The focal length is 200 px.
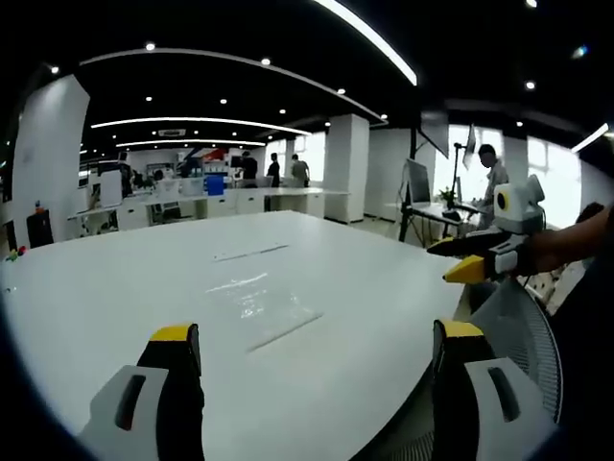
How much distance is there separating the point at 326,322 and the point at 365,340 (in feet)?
0.267

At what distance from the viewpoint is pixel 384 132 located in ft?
15.463

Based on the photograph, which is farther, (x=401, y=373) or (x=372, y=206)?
(x=372, y=206)

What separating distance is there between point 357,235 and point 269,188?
10.634 feet

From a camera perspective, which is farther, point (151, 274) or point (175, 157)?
point (175, 157)

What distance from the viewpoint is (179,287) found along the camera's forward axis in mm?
399

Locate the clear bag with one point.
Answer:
[257, 305]

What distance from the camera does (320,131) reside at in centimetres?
545.9

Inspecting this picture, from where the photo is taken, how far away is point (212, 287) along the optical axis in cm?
42.4

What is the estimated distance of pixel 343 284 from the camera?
0.492 m

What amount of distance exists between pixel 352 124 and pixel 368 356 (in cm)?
482.4

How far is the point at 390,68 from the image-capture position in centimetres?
222.9

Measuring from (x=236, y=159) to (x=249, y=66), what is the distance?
269.3cm

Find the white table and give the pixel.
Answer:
(115,288)

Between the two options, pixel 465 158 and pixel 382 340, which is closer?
pixel 382 340

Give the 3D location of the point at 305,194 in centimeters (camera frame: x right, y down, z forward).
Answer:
(-11.8, -58.6, 322.2)

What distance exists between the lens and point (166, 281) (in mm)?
408

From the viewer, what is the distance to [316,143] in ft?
18.522

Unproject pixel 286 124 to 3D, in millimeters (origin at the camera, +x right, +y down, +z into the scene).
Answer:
(-790, -3176, 5440)
